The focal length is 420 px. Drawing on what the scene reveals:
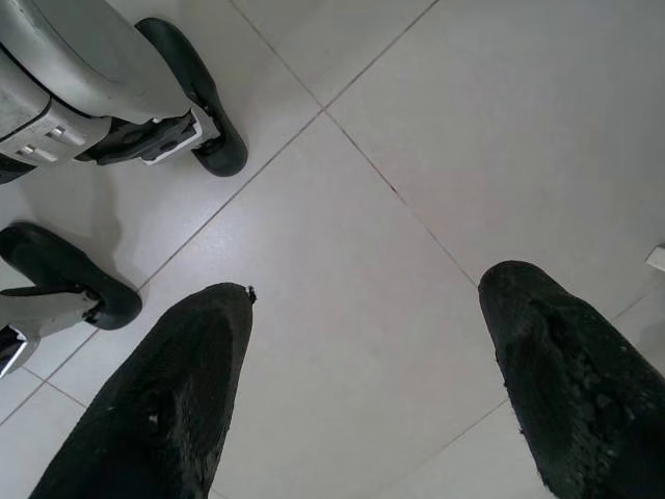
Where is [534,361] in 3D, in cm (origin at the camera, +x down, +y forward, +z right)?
(2.1, 7.4, 3.6)

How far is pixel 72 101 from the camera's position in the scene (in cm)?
22.6

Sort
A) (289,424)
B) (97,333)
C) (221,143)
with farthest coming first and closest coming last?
(289,424) > (97,333) > (221,143)

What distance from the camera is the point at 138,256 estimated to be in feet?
1.988

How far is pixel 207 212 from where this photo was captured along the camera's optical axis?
60.0 centimetres

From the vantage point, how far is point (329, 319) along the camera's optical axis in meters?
0.682

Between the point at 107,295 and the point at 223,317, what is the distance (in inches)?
23.60

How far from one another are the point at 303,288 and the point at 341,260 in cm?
7.3

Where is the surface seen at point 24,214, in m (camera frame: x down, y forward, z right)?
(-0.040, 0.567, -0.417)

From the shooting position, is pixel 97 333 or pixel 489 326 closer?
pixel 489 326

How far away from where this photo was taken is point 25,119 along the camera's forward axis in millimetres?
214

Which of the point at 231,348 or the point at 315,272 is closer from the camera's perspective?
the point at 231,348

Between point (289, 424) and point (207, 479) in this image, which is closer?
point (207, 479)

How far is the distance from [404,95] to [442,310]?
1.139 ft

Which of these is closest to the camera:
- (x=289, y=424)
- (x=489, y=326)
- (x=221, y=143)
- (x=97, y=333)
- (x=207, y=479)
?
(x=207, y=479)

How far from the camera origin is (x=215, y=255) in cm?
62.1

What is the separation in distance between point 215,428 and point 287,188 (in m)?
0.541

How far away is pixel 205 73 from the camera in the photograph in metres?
0.528

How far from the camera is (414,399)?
0.756 m

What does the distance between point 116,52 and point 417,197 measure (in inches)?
18.26

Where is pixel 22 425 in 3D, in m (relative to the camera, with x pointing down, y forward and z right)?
(0.287, 0.666, -0.491)

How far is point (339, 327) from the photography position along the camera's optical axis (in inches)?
27.12

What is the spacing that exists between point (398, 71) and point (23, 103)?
47.0cm
